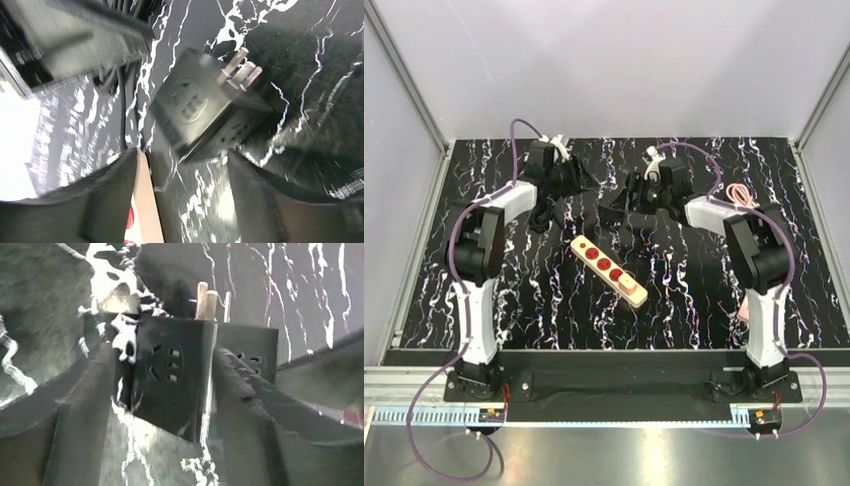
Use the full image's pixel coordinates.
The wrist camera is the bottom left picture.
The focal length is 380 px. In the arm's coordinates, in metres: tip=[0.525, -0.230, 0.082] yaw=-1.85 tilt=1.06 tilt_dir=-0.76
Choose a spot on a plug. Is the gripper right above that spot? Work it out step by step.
Plug: pixel (169, 368)
Spot straight below the gripper: (86, 345)
Offset right in the image: about 0.029 m
Offset up in the image: about -0.010 m
Image right, in the arm's axes = (cos(yaw), sin(yaw)) = (cos(-1.85), sin(-1.85)) = (-0.276, -0.961)
Image up, in the arm's axes = (-sin(yaw), cos(yaw)) = (0.961, -0.276)
Move = offset right * image right + offset up * image up = 0.029 * (-0.276, -0.961) + (-0.010) * (0.961, -0.276) = (-0.018, -0.025) m
Target = tip + move = (0.525, -0.230) + (-0.018, -0.025) = (0.507, -0.255) m
Length of the move = sqrt((-0.018)^2 + (-0.025)^2) = 0.031 m
Lined up (within 0.02 m)? 0.031 >= 0.02, so no
